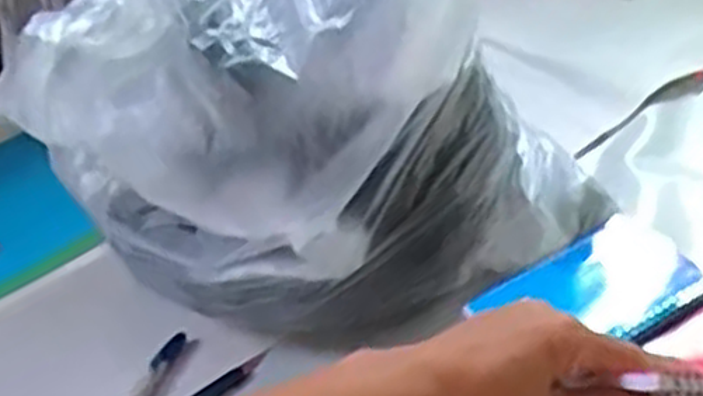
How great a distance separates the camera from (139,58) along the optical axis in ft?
1.829

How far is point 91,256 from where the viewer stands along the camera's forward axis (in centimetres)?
88.3

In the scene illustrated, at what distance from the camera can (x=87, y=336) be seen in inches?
33.95

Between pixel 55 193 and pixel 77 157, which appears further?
pixel 55 193

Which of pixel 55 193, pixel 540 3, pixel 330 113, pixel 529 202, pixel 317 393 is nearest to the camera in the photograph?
pixel 317 393

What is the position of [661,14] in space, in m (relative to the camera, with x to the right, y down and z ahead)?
(0.366, -0.217, 1.120)

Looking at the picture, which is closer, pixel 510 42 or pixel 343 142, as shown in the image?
pixel 343 142

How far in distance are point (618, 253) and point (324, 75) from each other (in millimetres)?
367

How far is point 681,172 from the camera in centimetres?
89.2

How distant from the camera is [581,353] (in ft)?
1.410

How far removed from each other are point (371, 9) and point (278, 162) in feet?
0.349

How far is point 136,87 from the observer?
0.577m

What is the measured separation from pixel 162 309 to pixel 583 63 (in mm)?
502

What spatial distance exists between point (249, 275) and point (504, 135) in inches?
8.21

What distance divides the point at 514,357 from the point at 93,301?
1.729 ft

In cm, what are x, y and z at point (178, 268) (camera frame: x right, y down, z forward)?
(-11.8, 4.9, 69.2)

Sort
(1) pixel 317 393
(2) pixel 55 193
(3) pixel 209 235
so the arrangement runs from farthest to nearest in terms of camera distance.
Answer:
1. (2) pixel 55 193
2. (3) pixel 209 235
3. (1) pixel 317 393

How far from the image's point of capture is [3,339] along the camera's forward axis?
84.9cm

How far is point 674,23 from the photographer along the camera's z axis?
1.099 meters

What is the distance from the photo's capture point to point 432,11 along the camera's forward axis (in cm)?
60.5

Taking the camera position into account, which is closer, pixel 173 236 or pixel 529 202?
pixel 173 236

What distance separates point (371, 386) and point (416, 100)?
0.259 metres

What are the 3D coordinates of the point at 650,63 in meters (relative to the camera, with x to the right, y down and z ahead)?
(0.322, -0.145, 1.025)
